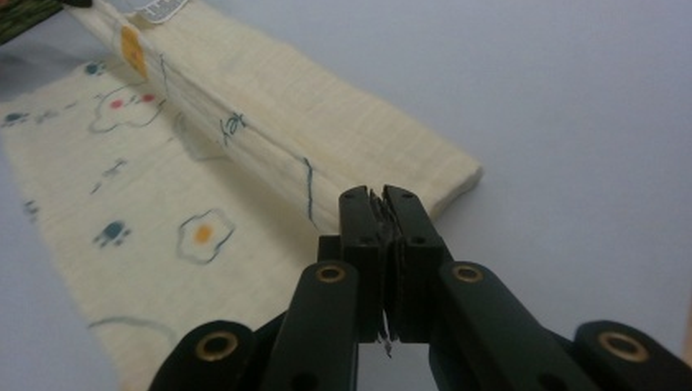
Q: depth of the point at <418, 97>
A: I'd say 8.2 in.
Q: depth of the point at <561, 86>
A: I'd say 7.8 in.
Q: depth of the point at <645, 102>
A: I'd say 7.3 in.
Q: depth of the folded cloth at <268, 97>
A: I'd say 8.7 in.
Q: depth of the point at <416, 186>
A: I'd say 6.7 in.
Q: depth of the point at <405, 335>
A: I'd say 3.1 in.
